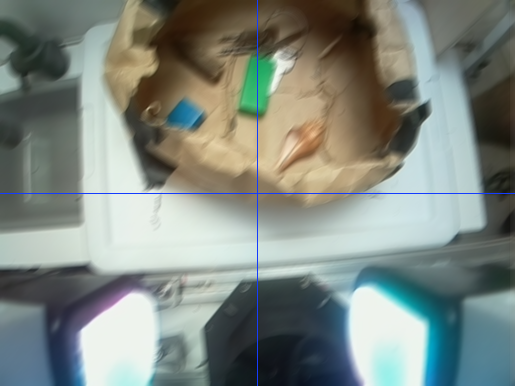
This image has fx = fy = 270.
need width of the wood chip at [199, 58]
The wood chip at [199, 58] has a width of 2.5 centimetres.
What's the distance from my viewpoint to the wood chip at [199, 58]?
Looking through the camera, the wood chip at [199, 58] is about 29.1 centimetres away.
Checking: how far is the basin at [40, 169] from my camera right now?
The distance from the camera to the basin at [40, 169] is 30.0 centimetres.
